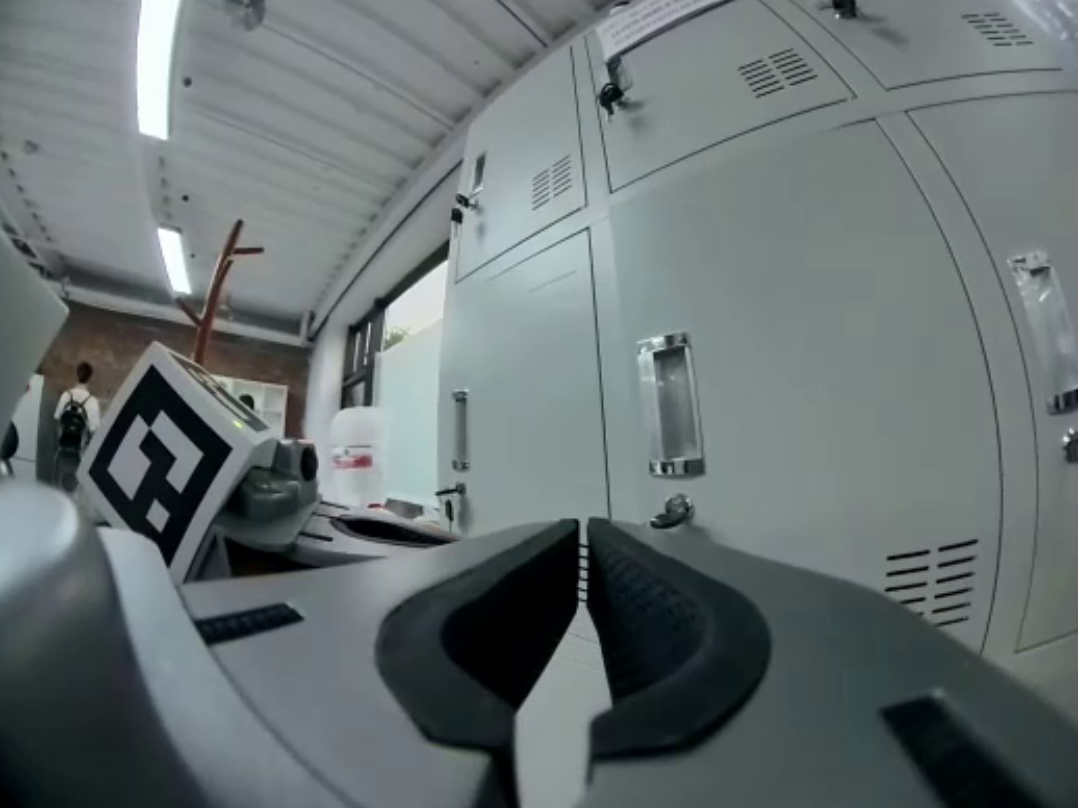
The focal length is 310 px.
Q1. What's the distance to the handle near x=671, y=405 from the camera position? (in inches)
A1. Depth: 9.4 in.

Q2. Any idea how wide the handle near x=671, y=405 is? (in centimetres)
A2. That'd be about 4.6 cm.

